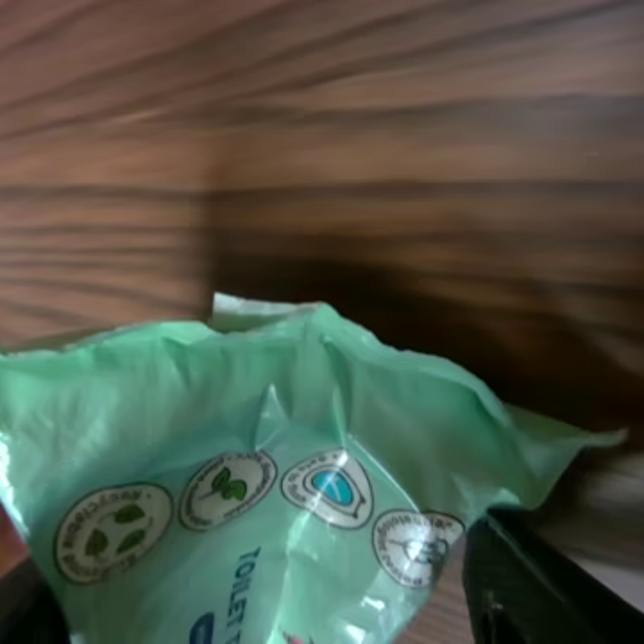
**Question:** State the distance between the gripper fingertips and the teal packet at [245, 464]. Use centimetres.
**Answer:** 2.8 centimetres

